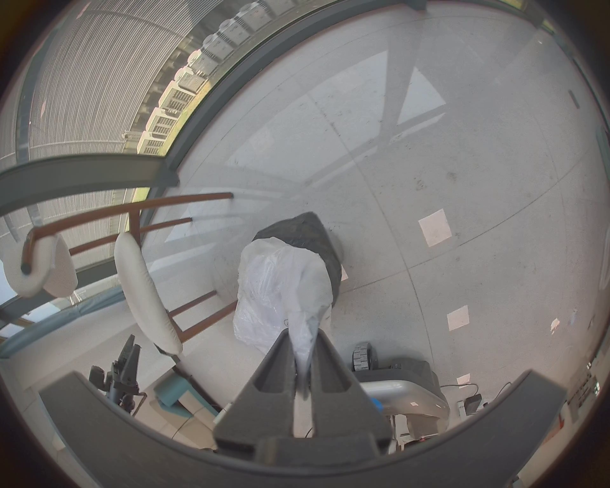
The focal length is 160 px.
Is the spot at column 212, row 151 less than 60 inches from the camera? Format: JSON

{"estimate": true}

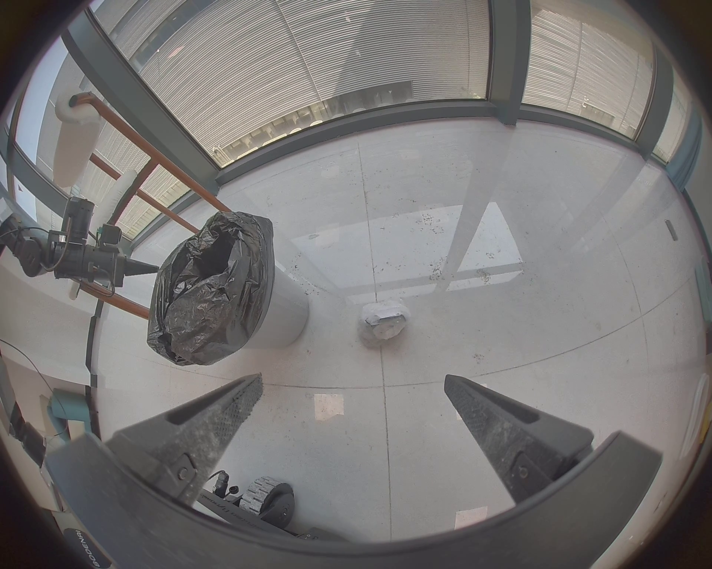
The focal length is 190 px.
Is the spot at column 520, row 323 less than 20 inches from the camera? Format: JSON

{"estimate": true}

